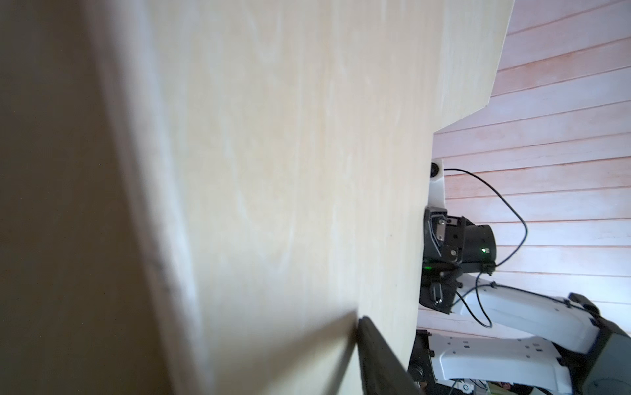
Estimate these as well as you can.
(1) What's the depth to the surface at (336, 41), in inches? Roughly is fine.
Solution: 2
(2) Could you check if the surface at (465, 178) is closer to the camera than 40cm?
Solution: no
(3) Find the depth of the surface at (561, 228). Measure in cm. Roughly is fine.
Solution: 57
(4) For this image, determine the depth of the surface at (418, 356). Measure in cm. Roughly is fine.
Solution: 44
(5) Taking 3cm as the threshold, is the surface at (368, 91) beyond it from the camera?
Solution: yes
